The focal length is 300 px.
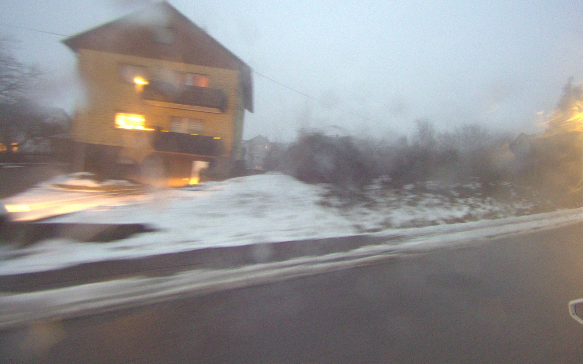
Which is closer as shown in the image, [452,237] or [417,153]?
[452,237]

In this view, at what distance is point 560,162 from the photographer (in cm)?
2309

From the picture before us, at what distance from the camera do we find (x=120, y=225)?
600 cm

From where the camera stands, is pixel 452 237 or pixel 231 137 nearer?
pixel 452 237

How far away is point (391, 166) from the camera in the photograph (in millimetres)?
11831

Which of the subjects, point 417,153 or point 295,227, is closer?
point 295,227

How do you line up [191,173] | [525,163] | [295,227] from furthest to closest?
[525,163]
[191,173]
[295,227]

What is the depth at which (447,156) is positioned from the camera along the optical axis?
1436cm

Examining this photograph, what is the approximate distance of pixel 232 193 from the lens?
8.01m

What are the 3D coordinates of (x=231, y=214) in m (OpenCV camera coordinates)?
(-1.55, 0.71, 7.42)

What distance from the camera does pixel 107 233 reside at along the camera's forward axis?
584cm

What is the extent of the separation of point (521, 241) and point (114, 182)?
16.9m

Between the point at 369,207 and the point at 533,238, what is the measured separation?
4.66m

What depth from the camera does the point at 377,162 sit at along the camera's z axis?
1145 centimetres

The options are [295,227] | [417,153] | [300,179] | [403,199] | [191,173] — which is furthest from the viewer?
[191,173]

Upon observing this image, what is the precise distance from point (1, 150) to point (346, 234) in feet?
67.6

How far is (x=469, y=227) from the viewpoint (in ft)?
31.3

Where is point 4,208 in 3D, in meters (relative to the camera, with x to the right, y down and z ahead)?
(-5.68, 0.45, 5.86)

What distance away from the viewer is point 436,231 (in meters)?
8.58

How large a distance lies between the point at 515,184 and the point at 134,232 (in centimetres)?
1992

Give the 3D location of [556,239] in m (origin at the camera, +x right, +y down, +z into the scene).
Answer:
(7.61, 1.54, 8.67)

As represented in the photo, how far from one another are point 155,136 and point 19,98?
48.2ft

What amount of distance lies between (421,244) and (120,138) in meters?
18.3
